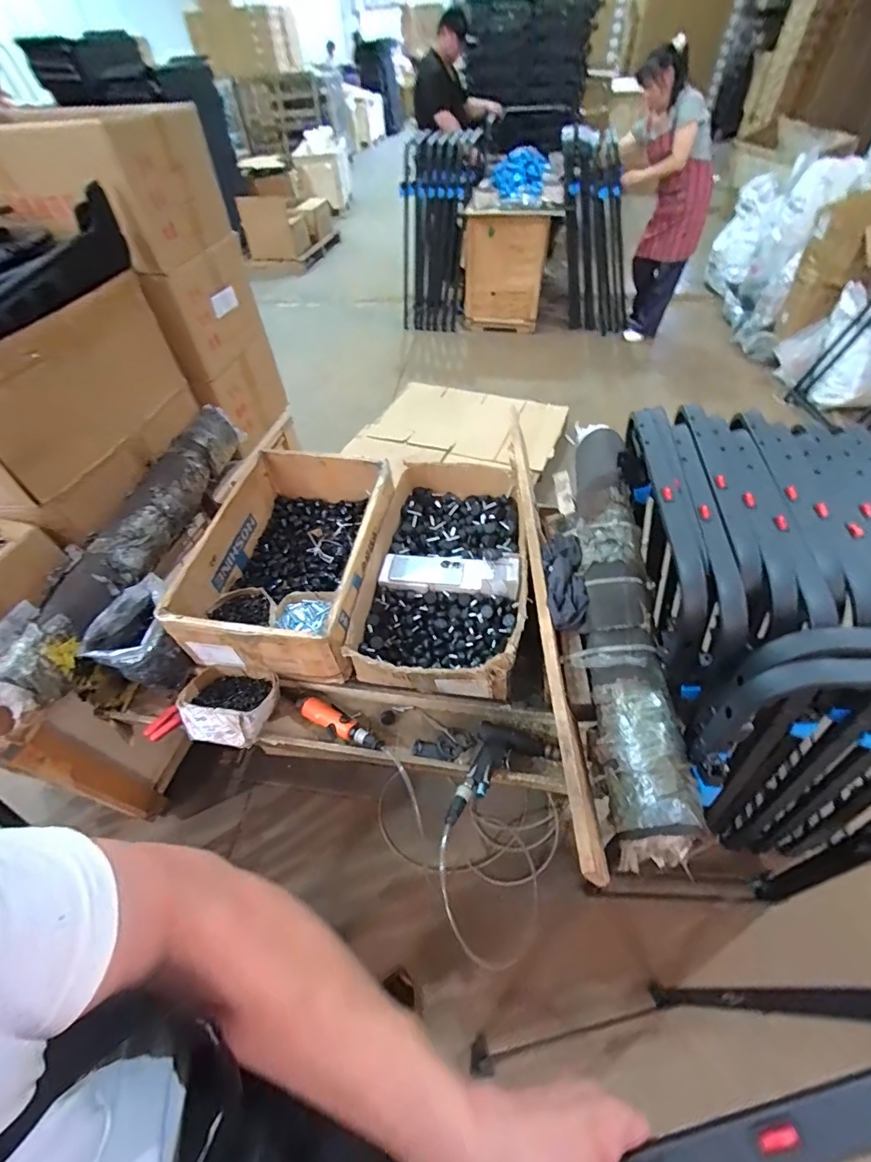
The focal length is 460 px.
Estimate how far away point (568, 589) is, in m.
0.868
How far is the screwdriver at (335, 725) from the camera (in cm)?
91.7
